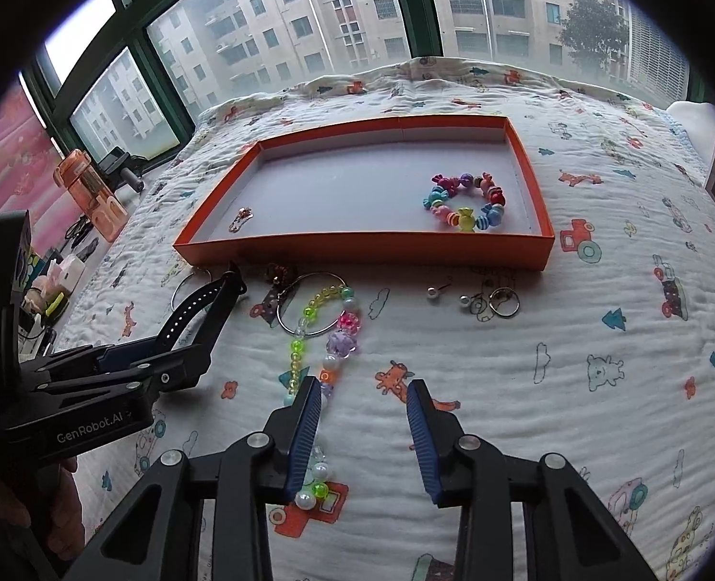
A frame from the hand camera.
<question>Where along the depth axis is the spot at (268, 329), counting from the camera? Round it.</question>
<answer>0.19m</answer>
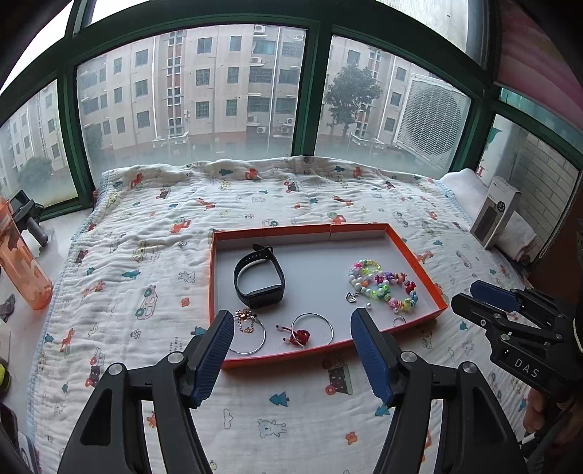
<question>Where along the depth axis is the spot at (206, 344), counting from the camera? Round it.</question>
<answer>0.08m</answer>
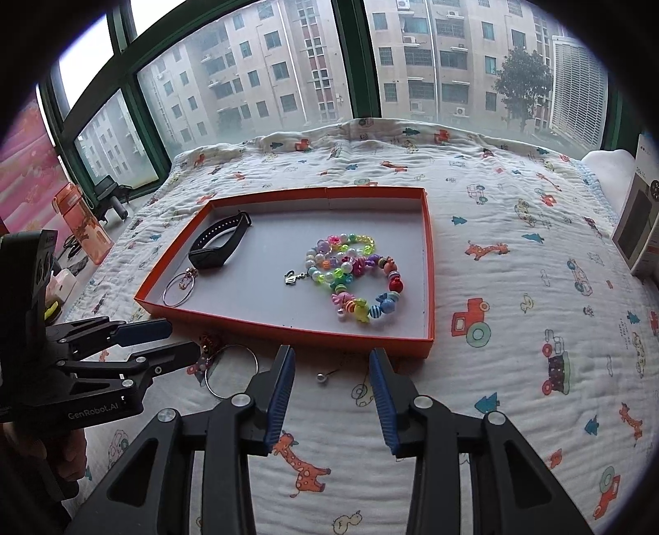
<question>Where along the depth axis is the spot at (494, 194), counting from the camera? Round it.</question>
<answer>0.28m</answer>
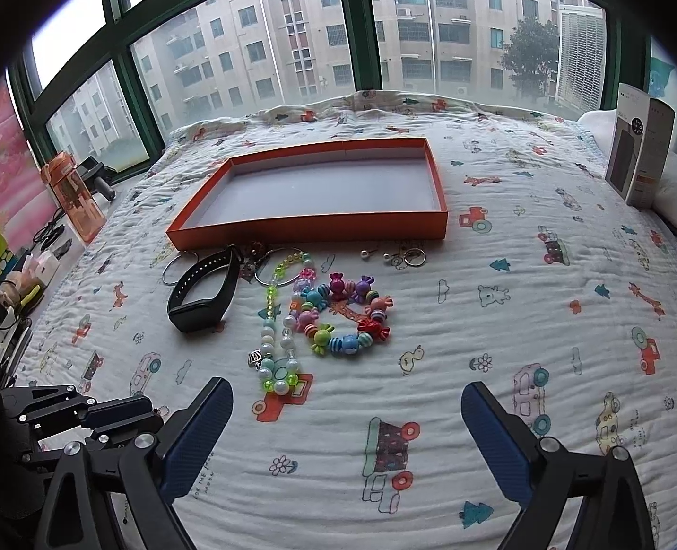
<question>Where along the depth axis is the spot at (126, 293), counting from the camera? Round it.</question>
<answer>0.28m</answer>
